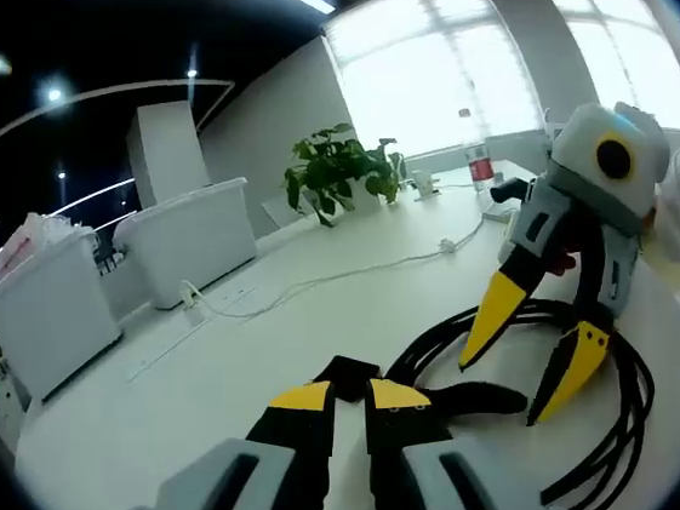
[INFO] deeper of the flat black Velcro strap near x=481, y=400 and the potted plant near x=336, y=167: The potted plant.
[INFO] the spot at x=489, y=299 distance from viewpoint: 11 cm.
[INFO] farther one between the bottle near x=479, y=166 and the spot at x=212, y=242: The spot at x=212, y=242.
[INFO] the white table near x=196, y=374 depth: 23 cm.
[INFO] the spot at x=392, y=80 depth from viewpoint: 201 cm.
[INFO] how much farther the spot at x=479, y=167 is than the spot at x=302, y=298: 20 cm.
[INFO] Distance (the bottle near x=479, y=166, the flat black Velcro strap near x=481, y=400): 59 cm.
[INFO] est. distance the white table near x=196, y=374 to the potted plant near x=336, y=167: 68 cm.
